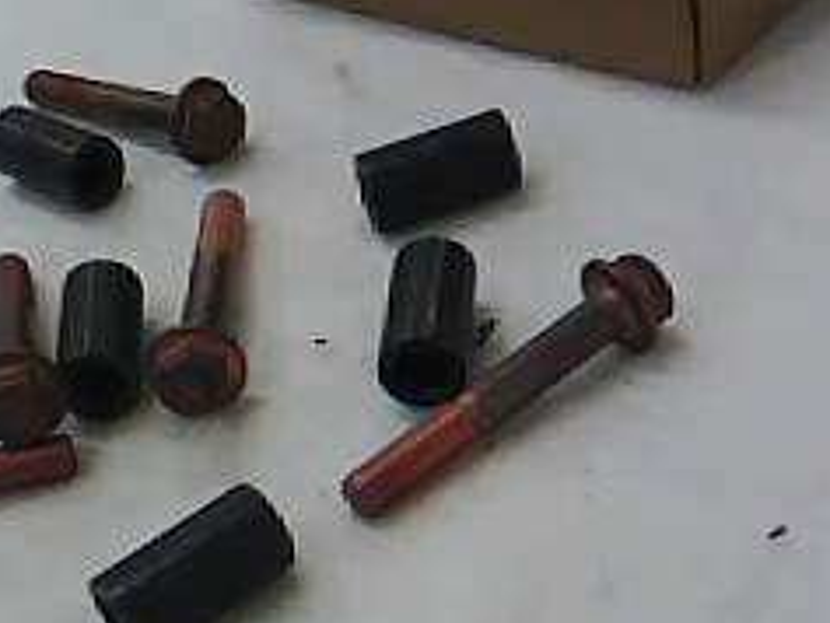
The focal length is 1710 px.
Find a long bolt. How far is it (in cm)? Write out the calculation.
Position in the image: (628, 295)
Edges: (378, 517), (659, 269)
Apparent size = √((659 - 378)² + (517 - 269)²) = 375 px
Real size ≈ 7.3 cm
Depth = focal length · real size / apparent size = 1710 · 7.3 / 375 = 33.3 cm
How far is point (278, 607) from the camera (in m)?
0.31
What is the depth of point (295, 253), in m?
0.39
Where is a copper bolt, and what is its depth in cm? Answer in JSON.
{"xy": [201, 365], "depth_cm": 34.3}
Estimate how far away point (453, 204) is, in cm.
38.3
